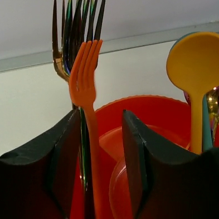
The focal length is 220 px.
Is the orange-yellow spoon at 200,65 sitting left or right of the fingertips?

right

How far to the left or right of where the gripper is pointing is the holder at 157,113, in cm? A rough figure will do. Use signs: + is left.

-5

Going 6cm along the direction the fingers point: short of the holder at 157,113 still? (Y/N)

N

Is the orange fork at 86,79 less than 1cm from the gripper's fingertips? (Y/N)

N

